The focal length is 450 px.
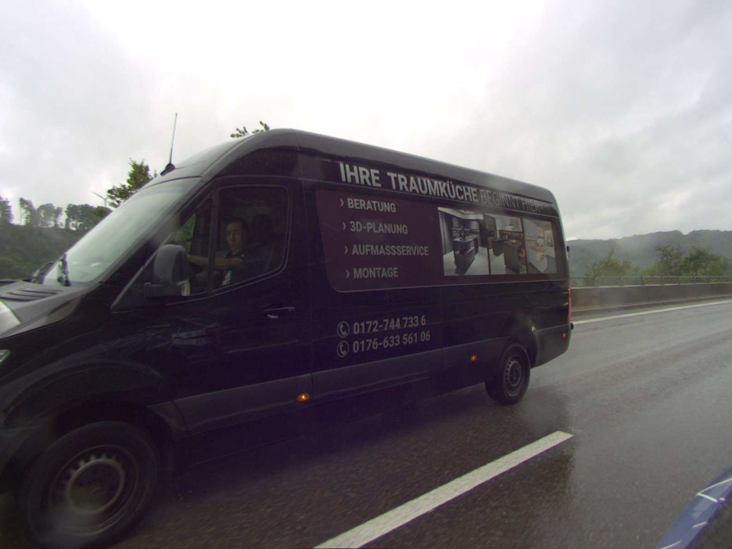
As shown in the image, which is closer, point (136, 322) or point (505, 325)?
point (136, 322)

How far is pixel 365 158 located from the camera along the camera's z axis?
3735mm

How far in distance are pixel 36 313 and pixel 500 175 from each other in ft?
14.8

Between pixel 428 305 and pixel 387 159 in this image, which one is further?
pixel 428 305

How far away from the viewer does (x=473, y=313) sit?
4676mm

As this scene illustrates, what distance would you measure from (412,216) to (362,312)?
44.2 inches

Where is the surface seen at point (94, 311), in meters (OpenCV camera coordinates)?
(-1.53, 0.20, 2.49)

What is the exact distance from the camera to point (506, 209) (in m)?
5.15

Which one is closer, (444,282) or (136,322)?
(136,322)

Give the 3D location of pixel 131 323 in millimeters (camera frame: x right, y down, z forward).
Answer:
(-1330, 265, 2524)

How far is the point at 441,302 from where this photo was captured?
425cm

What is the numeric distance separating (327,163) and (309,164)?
22 centimetres

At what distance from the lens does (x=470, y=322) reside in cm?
444

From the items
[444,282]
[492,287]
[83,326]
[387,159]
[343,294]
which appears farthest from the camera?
[492,287]

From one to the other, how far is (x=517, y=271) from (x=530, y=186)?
1.15 meters

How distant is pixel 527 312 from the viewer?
5263mm

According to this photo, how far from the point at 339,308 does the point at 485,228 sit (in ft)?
7.14

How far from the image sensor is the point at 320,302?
328 cm

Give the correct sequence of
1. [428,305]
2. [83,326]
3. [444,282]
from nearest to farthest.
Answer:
[83,326] < [428,305] < [444,282]

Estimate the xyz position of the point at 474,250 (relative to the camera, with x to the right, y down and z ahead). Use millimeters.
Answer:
(1133, -246, 4804)

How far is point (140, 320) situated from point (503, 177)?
3980 millimetres

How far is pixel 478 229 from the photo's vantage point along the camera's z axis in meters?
4.84

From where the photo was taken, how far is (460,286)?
461 cm
